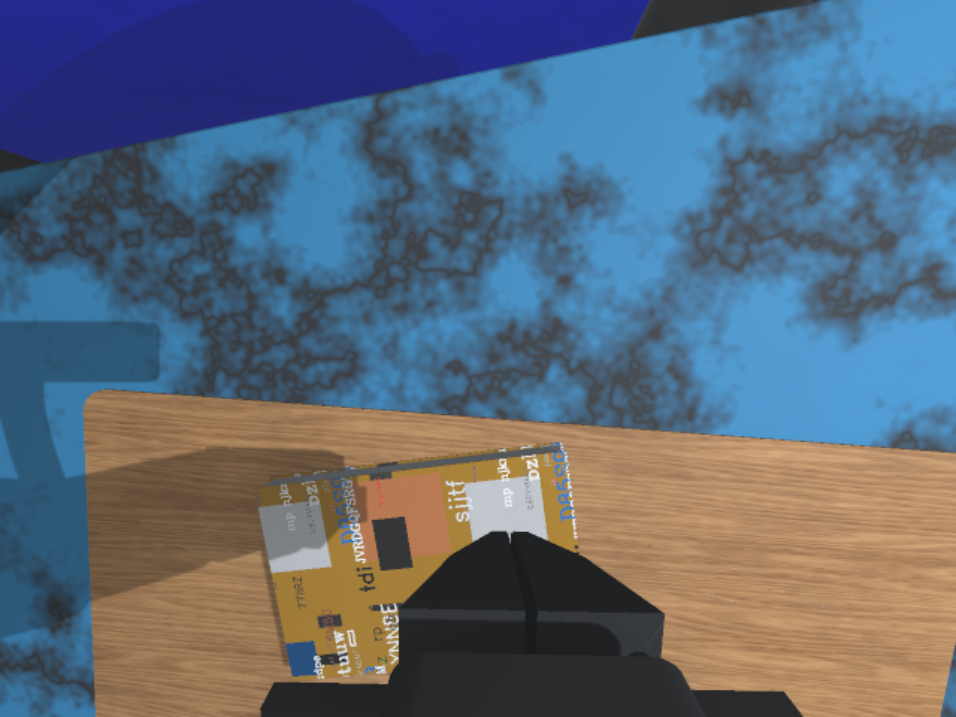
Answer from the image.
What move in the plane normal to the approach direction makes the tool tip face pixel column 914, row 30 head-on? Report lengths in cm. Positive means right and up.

20.8, 20.7

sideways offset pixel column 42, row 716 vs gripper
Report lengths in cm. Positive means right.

-29.8

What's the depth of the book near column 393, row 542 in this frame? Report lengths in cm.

24.2

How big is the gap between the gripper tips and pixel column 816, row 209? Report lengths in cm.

24.0

